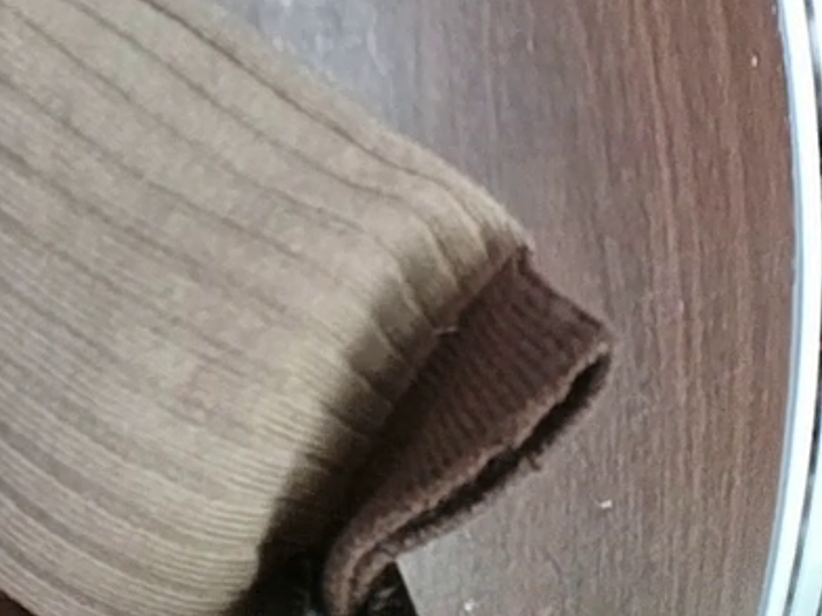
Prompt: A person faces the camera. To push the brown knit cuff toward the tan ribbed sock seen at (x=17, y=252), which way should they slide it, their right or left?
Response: right

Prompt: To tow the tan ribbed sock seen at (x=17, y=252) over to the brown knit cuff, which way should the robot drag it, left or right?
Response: right

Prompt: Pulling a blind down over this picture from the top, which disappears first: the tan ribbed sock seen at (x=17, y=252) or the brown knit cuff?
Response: the tan ribbed sock

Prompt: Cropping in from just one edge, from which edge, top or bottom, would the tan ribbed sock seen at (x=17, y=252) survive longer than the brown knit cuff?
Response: bottom

